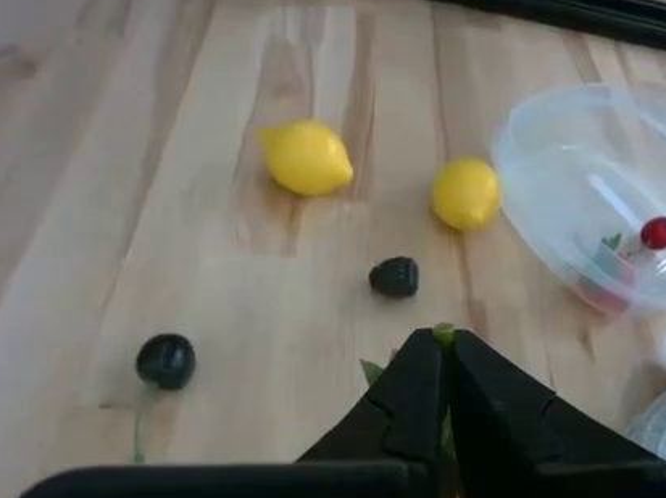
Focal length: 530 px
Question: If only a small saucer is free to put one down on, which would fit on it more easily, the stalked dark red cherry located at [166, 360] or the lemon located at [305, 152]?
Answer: the stalked dark red cherry

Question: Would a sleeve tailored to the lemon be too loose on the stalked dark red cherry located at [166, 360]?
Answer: yes

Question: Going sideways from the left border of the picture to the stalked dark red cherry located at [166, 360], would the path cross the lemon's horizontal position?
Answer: no

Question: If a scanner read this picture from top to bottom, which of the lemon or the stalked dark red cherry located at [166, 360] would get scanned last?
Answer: the stalked dark red cherry

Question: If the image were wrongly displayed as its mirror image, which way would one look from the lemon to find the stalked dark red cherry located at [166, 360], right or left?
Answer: right

